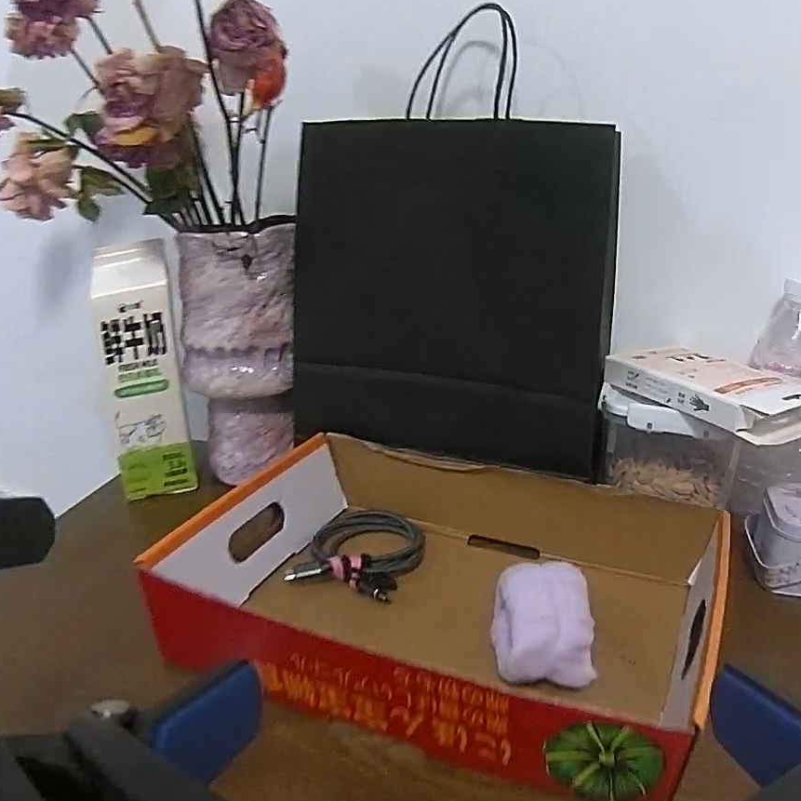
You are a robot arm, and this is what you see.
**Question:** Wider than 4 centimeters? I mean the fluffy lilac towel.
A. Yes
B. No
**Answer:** A

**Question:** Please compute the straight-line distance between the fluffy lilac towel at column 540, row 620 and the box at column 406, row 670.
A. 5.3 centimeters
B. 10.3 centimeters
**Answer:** B

